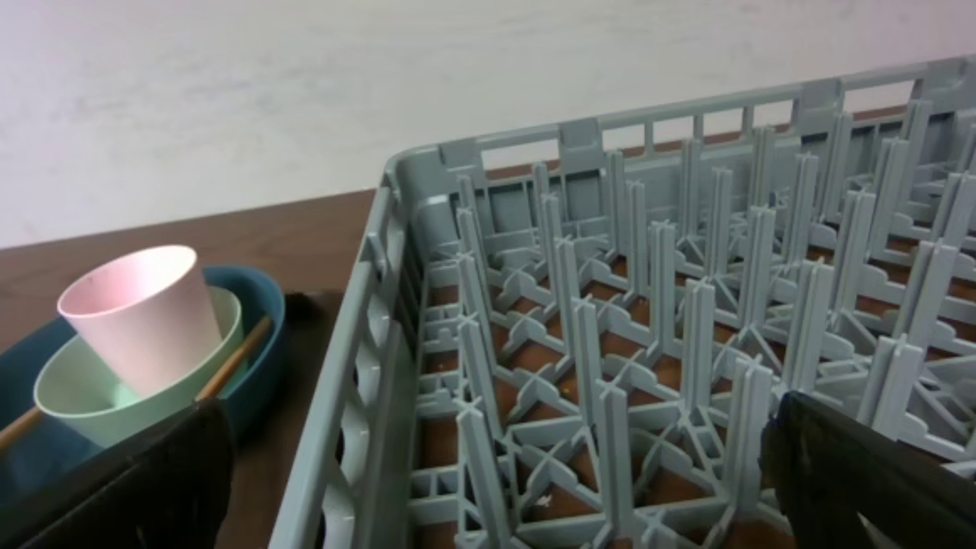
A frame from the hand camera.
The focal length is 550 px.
Name the object, the green bowl at x=83, y=396 or the pink cup, that is closer to the gripper's fingertips. pink cup
Relative to the green bowl at x=83, y=396, how far left/right, up/down and forward/back is the wooden chopstick at x=15, y=430, using the camera's directions? In centimeters, please. Count right and up and forward as positive. [-0.9, -0.8, -3.7]
